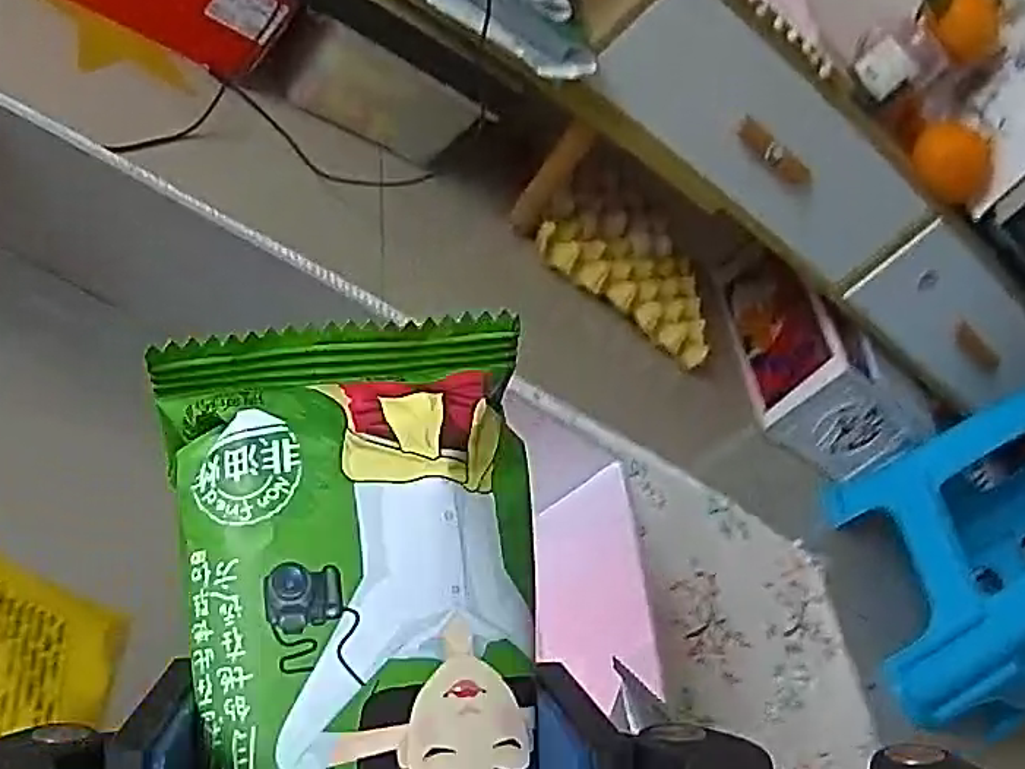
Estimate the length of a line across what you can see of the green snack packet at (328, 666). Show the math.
True size ≈ 4.2 cm
Opposite edges: (193, 680), (537, 646)
Size in pixels = √((537 - 193)² + (680 - 646)²) = 346 px
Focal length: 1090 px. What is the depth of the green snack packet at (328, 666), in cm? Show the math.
Depth = focal length × true size / size in pixels = 1090 × 4.2 / 346 = 13.2 cm
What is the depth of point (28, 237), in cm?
29.3
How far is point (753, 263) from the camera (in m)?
1.549
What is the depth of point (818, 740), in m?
0.437
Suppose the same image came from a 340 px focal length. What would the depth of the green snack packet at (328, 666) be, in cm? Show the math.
Depth = focal length × true size / size in pixels = 340 × 4.2 / 346 = 4.1 cm
